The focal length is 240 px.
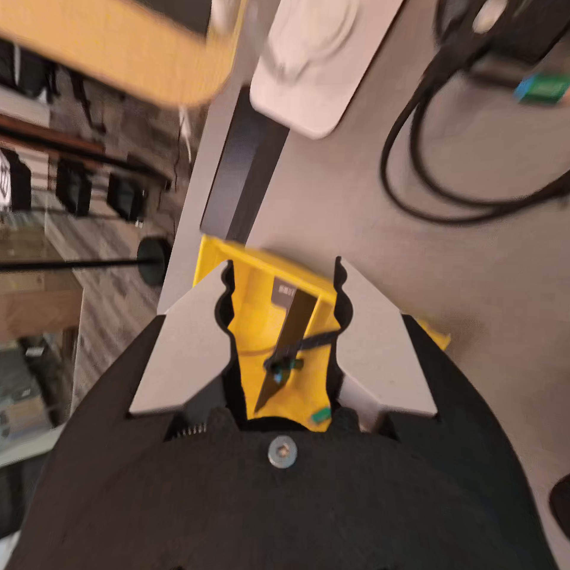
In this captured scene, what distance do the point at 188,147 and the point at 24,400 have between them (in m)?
4.675

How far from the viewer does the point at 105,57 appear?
6.98 inches

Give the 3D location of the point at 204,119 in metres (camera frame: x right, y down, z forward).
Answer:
(-0.467, -0.955, 1.384)

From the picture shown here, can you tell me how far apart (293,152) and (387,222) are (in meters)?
0.168

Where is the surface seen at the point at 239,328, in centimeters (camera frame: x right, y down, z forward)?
(-8.2, 7.9, 43.4)

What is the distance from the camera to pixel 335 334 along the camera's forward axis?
20.9cm

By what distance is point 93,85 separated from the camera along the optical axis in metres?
2.032

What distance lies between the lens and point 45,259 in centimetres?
279.3

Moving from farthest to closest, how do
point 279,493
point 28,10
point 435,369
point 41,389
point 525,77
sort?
point 41,389 → point 525,77 → point 28,10 → point 435,369 → point 279,493

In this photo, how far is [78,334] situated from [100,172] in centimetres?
207.5

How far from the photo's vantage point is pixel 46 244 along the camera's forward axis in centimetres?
302.6

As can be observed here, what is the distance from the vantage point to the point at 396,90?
0.263 m

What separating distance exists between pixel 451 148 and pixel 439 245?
0.320 feet

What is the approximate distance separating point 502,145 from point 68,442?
0.344m

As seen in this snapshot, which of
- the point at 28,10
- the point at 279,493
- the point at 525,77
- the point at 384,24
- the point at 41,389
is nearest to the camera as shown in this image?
the point at 279,493

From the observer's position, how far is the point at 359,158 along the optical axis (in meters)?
0.293

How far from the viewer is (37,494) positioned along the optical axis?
0.047 meters

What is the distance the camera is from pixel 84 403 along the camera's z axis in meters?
0.061

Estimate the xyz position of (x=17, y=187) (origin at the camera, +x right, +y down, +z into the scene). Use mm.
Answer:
(-1400, -510, 1253)

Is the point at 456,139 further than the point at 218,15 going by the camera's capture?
Yes

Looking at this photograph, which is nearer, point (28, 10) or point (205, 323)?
point (205, 323)

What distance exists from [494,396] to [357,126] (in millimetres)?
334

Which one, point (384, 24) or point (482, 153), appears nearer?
point (482, 153)
